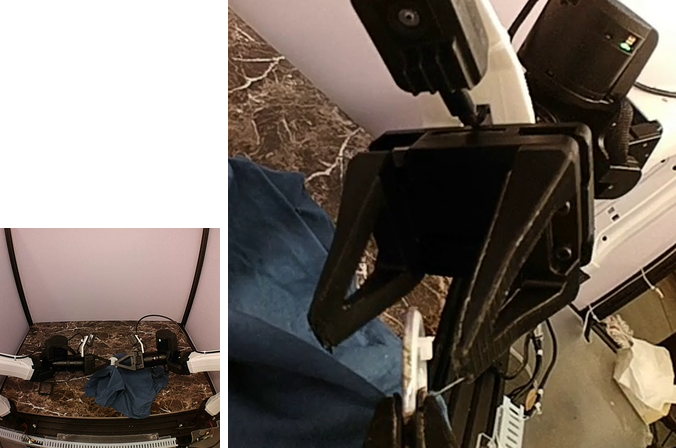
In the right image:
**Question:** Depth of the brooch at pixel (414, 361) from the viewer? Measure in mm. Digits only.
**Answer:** 95

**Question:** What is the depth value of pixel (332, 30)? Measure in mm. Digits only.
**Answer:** 603

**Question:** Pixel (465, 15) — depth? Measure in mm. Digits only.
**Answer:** 124

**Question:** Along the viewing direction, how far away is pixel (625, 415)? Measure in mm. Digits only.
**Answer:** 698

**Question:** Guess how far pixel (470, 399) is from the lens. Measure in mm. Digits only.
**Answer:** 432

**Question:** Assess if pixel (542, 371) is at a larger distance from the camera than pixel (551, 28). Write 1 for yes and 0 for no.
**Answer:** 1

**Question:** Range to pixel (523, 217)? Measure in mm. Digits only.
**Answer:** 130

